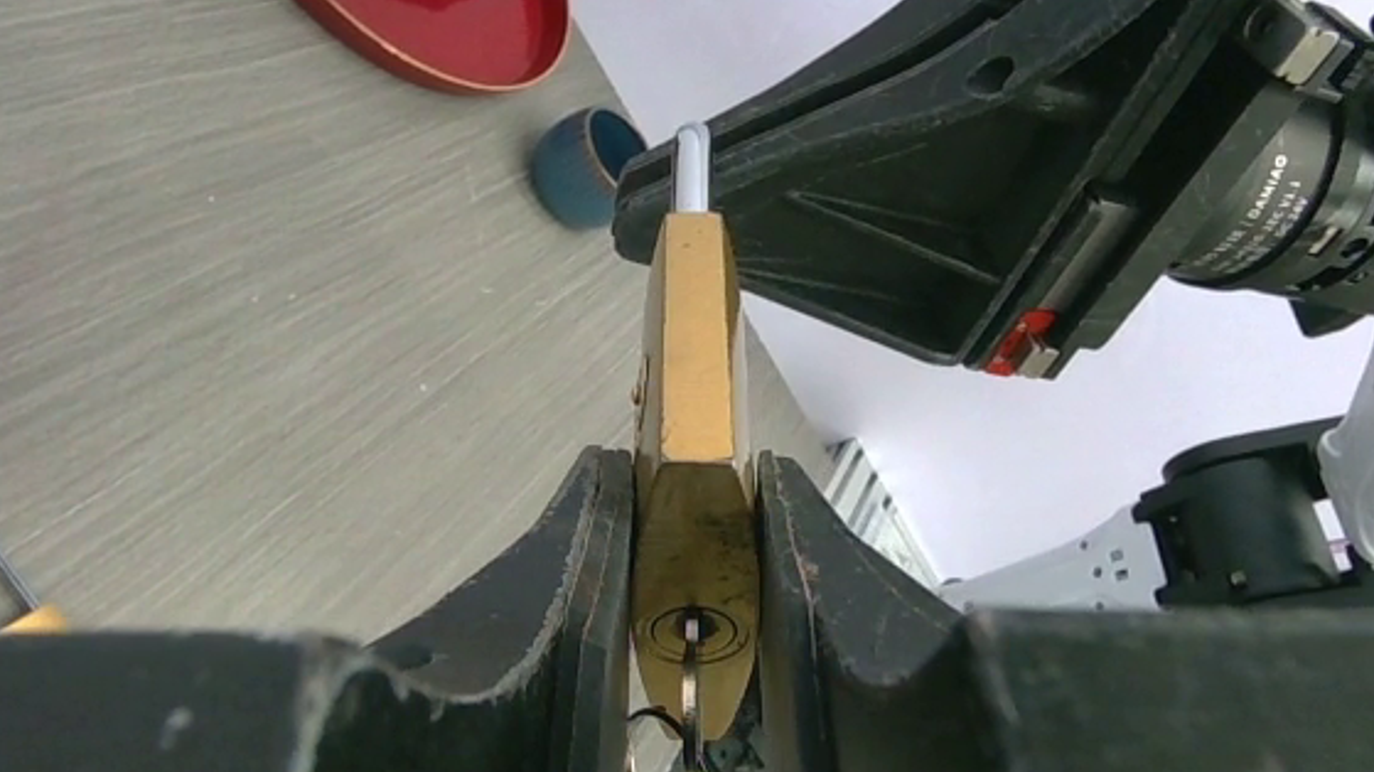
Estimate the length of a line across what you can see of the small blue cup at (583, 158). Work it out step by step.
Physical size: about 9.2 cm
Edges: (556, 217), (607, 108)
Size in pixels = sqrt((607 - 556)^2 + (217 - 108)^2) = 120 px
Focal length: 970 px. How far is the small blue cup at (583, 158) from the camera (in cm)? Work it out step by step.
Distance = focal length * physical size / size in pixels = 970 * 9.2 / 120 = 74.4 cm
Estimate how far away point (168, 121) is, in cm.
50.1
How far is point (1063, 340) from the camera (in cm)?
20.4
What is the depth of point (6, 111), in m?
0.437
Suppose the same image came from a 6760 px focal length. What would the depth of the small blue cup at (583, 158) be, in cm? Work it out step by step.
Distance = focal length * physical size / size in pixels = 6760 * 9.2 / 120 = 518.3 cm
